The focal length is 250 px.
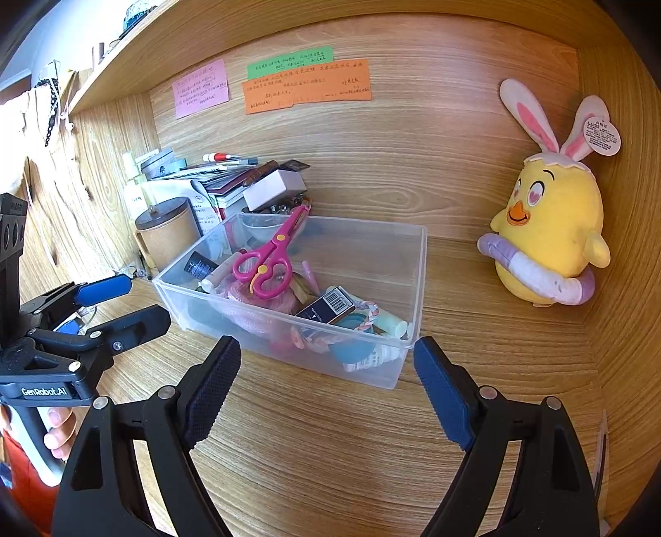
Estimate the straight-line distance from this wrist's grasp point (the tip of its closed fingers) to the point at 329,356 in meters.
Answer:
0.068

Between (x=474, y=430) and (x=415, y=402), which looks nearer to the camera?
(x=474, y=430)

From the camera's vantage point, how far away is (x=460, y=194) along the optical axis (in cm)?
32.5

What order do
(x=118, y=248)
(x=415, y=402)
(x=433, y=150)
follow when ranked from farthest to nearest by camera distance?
1. (x=118, y=248)
2. (x=433, y=150)
3. (x=415, y=402)

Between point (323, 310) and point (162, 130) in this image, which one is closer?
point (323, 310)

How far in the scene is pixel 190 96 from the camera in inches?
13.88

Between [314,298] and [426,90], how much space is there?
1.000ft

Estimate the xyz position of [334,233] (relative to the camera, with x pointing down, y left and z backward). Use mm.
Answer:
(-50, -11, -306)

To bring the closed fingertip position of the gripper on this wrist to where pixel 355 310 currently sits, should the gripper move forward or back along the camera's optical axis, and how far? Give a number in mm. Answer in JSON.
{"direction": "forward", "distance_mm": 74}

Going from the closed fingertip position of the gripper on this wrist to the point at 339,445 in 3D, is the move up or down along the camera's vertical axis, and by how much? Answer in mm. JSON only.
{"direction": "down", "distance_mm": 94}

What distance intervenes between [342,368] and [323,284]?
5.35 inches

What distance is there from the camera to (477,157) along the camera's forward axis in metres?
0.282

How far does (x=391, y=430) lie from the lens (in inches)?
6.60

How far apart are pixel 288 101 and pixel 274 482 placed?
460 mm

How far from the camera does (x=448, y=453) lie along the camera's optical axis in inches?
5.56

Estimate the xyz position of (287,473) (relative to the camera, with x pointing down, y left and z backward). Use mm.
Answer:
(148, 29, -147)

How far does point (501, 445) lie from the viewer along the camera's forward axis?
45 millimetres

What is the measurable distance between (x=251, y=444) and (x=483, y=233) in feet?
1.342

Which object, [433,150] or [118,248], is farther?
[118,248]

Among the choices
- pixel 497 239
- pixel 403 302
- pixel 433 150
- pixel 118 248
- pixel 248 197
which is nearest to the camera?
pixel 497 239

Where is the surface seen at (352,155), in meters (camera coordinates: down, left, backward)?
(-0.177, -0.040, -0.351)

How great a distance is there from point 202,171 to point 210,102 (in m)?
0.162

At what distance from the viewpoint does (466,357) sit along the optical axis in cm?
20.8

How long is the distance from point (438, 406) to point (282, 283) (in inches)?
7.41

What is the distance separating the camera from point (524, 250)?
200 millimetres

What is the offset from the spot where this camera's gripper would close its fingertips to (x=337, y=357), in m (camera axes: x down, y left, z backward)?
(0.026, -0.008, -0.058)

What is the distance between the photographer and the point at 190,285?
27.4 cm
